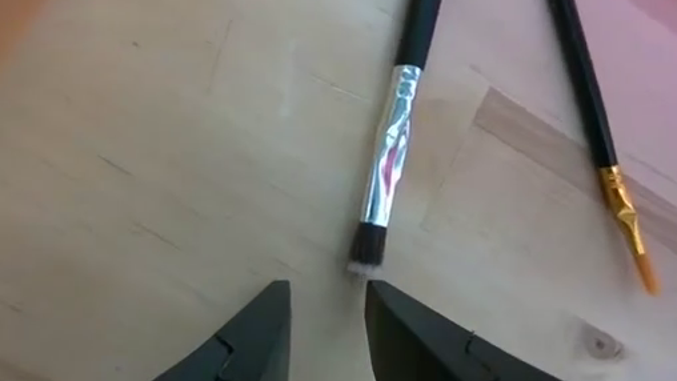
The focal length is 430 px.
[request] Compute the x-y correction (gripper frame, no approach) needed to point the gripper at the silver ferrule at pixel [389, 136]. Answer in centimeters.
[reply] The in-plane displacement from the gripper axis to the silver ferrule at pixel [389, 136] amounts to 1.5 cm to the right and 3.8 cm up.
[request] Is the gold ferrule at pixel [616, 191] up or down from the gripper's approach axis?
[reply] For pointing at the gold ferrule at pixel [616, 191], the required vertical shift in gripper coordinates is up.
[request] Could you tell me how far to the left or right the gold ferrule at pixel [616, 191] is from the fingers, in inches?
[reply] For the gold ferrule at pixel [616, 191]: 3.2 in to the right.
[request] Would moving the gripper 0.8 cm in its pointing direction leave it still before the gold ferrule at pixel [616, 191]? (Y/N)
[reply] Y
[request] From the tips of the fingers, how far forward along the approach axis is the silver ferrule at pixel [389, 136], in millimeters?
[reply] About 14 mm along the axis.
